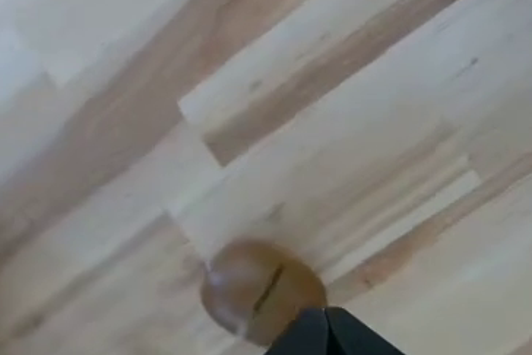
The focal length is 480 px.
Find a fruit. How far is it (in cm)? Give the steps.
Pixel: (260, 289)
Edges: (213, 319), (299, 259)
Span in pixels = √((299 - 213)² + (319 - 259)²) = 105 px
Physical span ≈ 5.5 cm
Depth = focal length × physical span / span in pixels = 480 × 5.5 / 105 = 25.1 cm
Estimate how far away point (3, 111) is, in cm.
26.0
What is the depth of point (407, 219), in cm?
26.6
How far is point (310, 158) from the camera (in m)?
0.261
